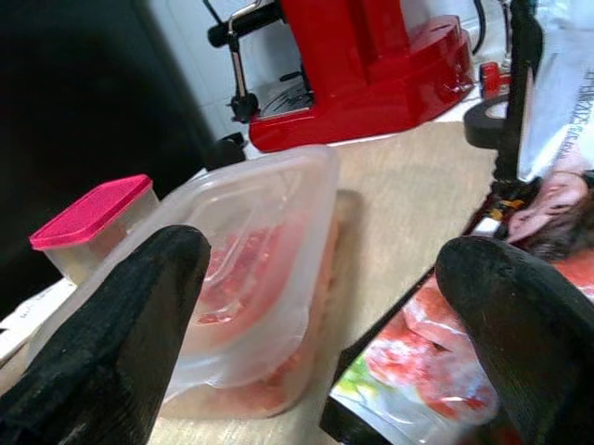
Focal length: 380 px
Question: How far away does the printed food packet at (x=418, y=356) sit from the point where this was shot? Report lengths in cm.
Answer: 11.4

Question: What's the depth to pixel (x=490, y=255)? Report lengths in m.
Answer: 0.082

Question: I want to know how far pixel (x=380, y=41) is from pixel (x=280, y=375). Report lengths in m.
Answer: 0.335

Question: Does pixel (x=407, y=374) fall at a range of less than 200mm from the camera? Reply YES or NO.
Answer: YES

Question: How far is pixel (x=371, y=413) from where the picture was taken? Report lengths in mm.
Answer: 107

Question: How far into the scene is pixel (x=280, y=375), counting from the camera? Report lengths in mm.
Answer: 166

